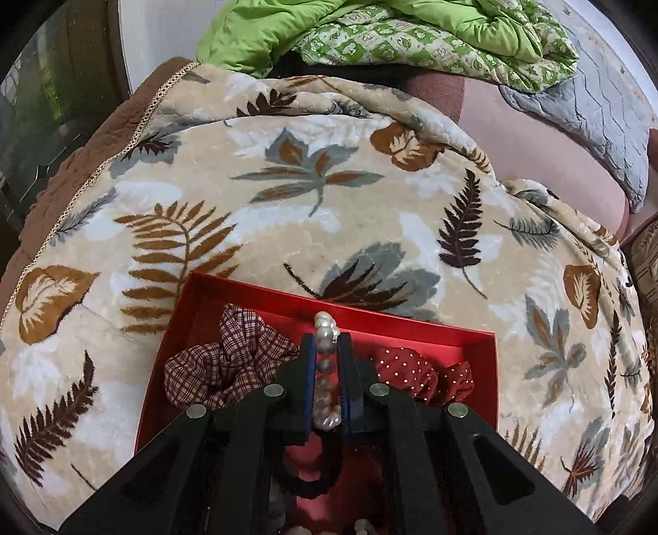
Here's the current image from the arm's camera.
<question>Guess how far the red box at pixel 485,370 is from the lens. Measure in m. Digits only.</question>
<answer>0.16</answer>
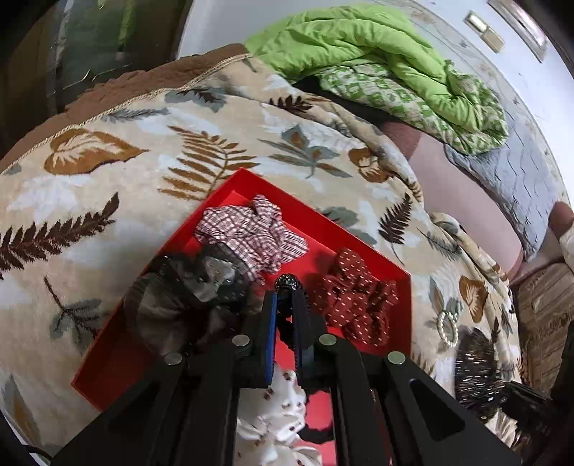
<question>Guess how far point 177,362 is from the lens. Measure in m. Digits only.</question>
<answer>0.06</answer>
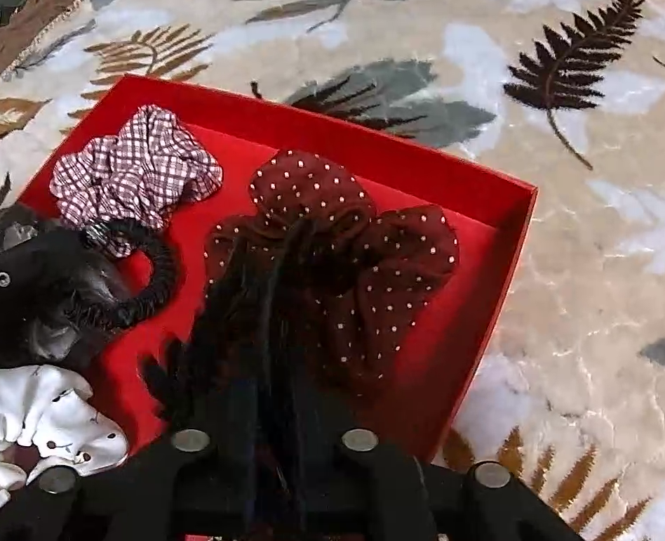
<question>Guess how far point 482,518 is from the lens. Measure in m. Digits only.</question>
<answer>0.06</answer>
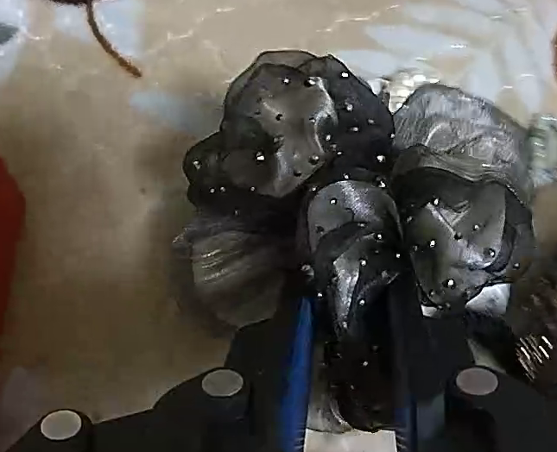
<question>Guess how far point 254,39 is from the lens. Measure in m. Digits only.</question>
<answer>0.20</answer>
